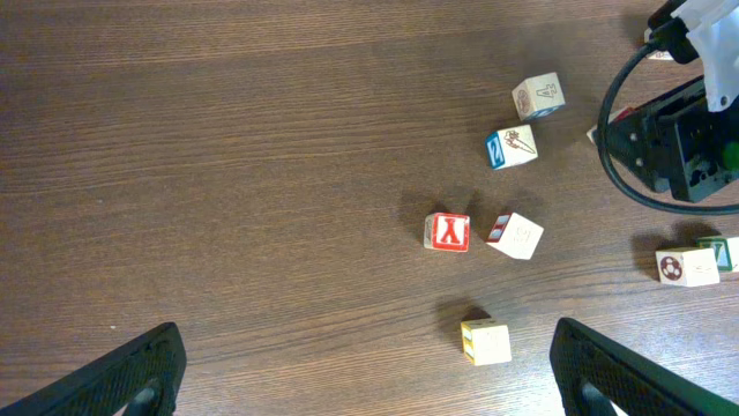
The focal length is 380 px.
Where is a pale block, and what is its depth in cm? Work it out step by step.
Pixel: (686, 265)
Edge pixels: (687, 247), (687, 286)
Size in the image = 286 - 247 = 39 px
Real size ≈ 3.3 cm
Distance from the camera = focal length · real size / size in the image = 380 · 3.3 / 39 = 32.2 cm
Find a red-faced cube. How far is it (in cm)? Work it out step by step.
Pixel: (447, 225)
Edge pixels: (445, 249), (448, 213)
Size in the image = √((448 - 445)² + (249 - 213)²) = 36 px
Real size ≈ 3.0 cm
Distance from the camera = focal length · real size / size in the image = 380 · 3.0 / 36 = 31.7 cm
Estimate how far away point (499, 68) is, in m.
0.362
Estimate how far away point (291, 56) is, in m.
0.348
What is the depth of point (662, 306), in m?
0.352
